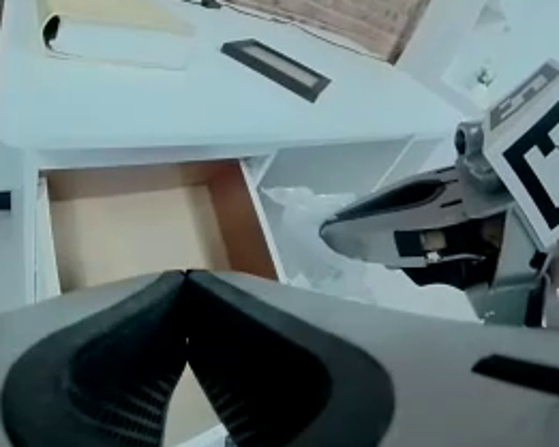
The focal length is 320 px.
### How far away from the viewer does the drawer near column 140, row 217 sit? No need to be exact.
Close to 44 cm.

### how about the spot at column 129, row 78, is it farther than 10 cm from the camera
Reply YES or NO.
YES

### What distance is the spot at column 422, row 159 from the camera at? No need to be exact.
It's roughly 111 cm from the lens.

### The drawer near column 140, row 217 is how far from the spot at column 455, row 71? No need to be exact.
My estimate is 184 cm.

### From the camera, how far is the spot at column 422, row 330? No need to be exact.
The depth is 9 cm.

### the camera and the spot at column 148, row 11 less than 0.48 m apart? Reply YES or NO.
YES

